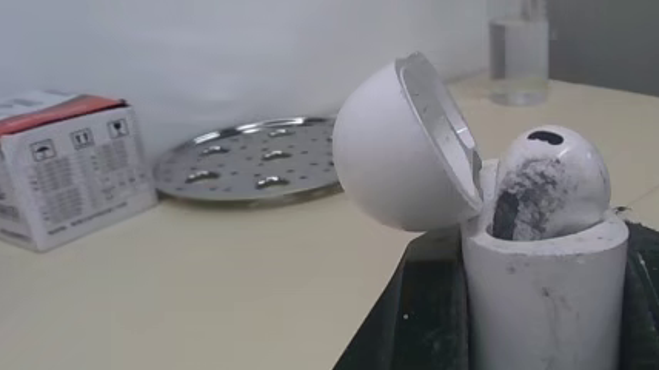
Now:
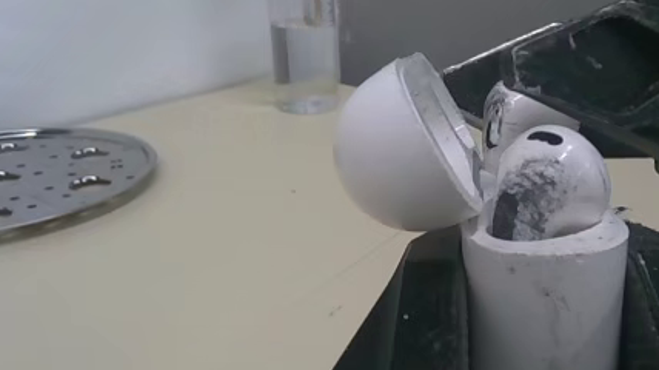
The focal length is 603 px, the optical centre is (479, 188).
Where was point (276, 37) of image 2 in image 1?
[493, 34]
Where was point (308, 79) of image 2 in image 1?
[522, 74]
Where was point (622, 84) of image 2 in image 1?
moved
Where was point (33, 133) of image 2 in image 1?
[300, 121]
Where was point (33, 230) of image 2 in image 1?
[304, 199]
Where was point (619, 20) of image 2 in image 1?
moved
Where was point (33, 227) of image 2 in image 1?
[304, 196]
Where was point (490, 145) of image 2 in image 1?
moved
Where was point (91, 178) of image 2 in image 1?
hidden
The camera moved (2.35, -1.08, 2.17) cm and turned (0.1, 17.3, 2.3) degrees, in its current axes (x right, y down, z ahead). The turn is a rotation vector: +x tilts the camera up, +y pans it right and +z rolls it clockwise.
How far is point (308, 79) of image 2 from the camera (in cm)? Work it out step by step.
Same point in image 1: (522, 74)
Lens distortion: small
Corrected for the turn = (522, 74) rotated by (-0.1, -17.3, -2.3) degrees = (333, 74)
Shift in x = 333 − 308 = 25 px
Pixels from centre = 333 − 479 = -146 px
Depth = (focal length × move right − pixels from centre × move ahead) / shift = (603 × 2.35 − (-146) × 2.17) / 25 = (1417.05 − (-316.82)) / 25 = 1733.87 / 25 = 69.4 cm
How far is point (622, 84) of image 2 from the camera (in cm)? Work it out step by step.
Same point in image 1: it moved, so can't triangulate
Depth by eye ≈ 8.2 cm
